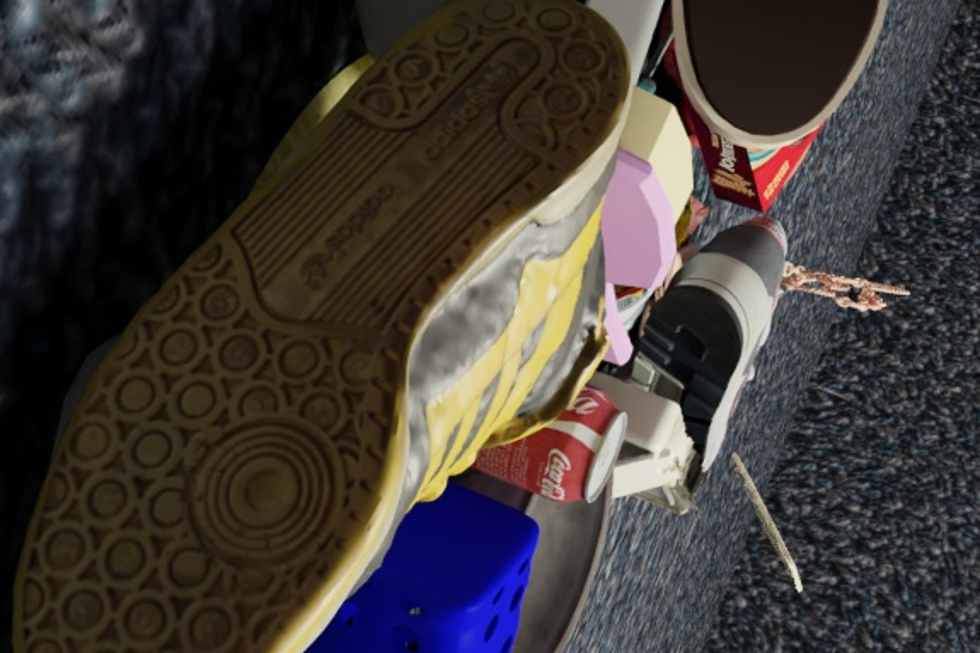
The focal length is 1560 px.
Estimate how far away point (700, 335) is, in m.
0.974
